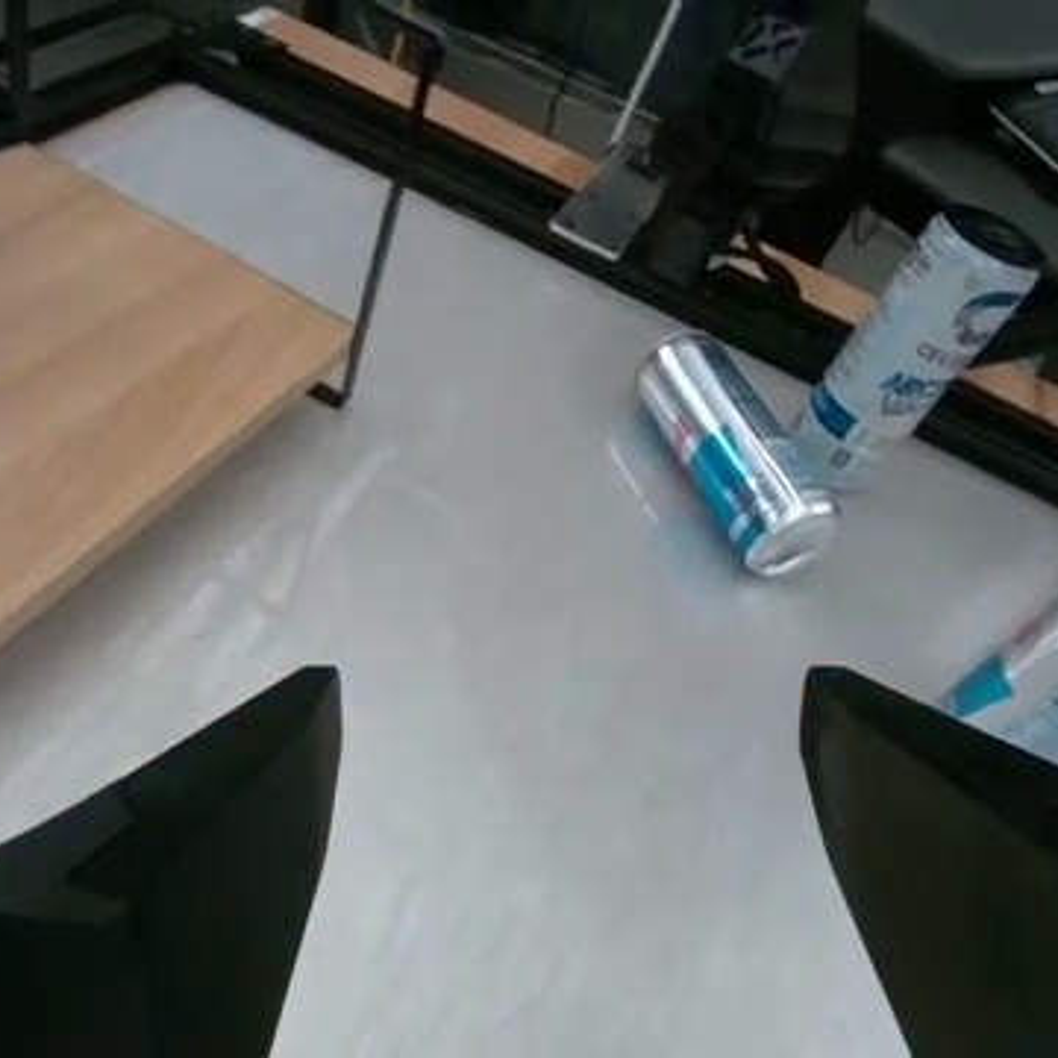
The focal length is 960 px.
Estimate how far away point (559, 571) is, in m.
0.438
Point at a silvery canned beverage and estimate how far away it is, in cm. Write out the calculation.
Pixel: (962, 280)
Opposite edges: (871, 316), (950, 378)
Apparent size = sqrt((950 - 871)**2 + (378 - 316)**2) = 100 px
Actual size ~ 5.0 cm
Distance = focal length * actual size / apparent size = 960 * 5.0 / 100 = 48.0 cm
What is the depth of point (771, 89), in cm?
51.5
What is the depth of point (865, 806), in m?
0.091
